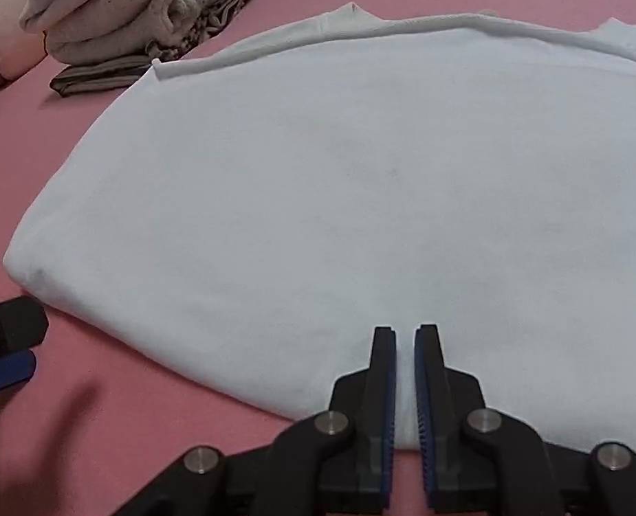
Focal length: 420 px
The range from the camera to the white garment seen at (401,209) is 0.146 metres.
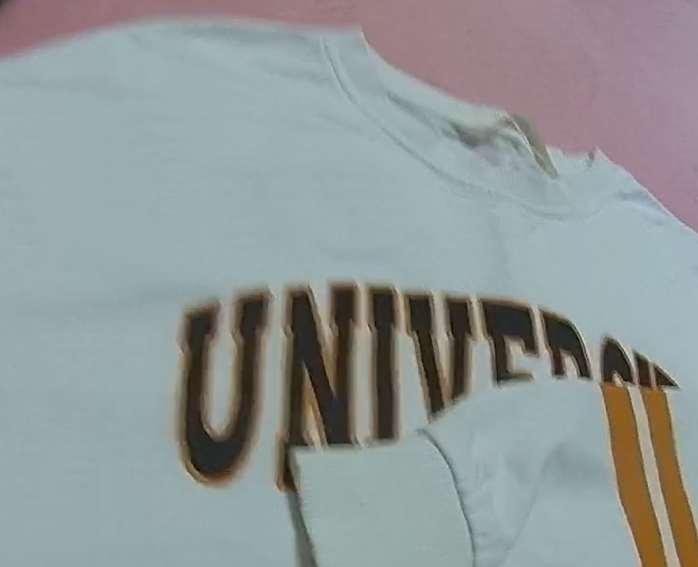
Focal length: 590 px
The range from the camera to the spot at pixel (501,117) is 0.291 metres.
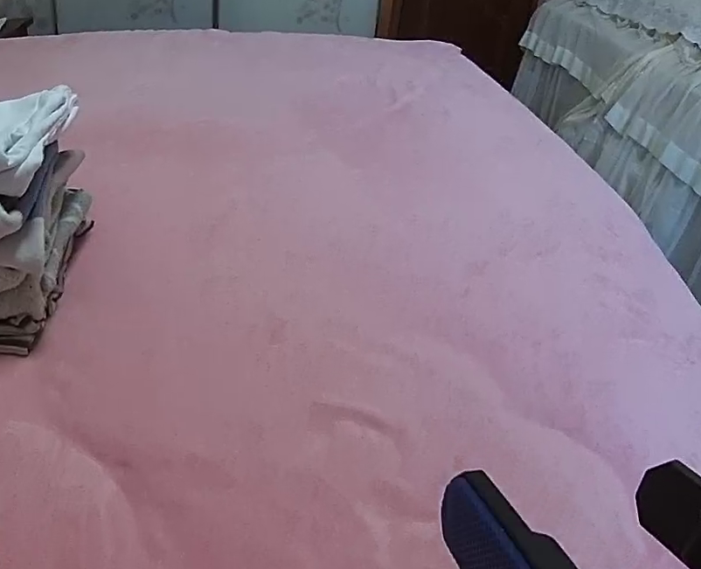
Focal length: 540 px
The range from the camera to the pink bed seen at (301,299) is 0.569 metres.
